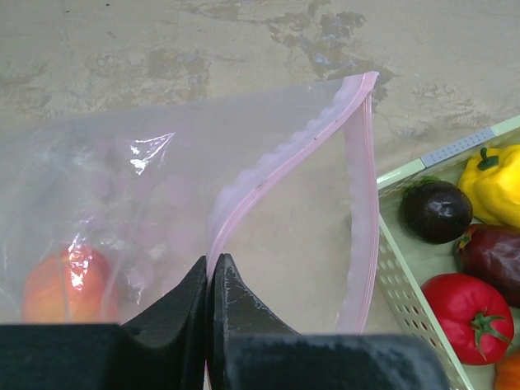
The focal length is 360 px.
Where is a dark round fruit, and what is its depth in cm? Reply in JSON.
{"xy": [434, 206], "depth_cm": 33.2}
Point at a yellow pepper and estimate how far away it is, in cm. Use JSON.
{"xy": [508, 185], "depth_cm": 33.0}
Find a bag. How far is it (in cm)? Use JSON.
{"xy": [114, 194], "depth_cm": 37.3}
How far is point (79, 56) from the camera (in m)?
0.41
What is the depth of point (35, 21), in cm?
42.2
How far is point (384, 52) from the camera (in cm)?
44.0
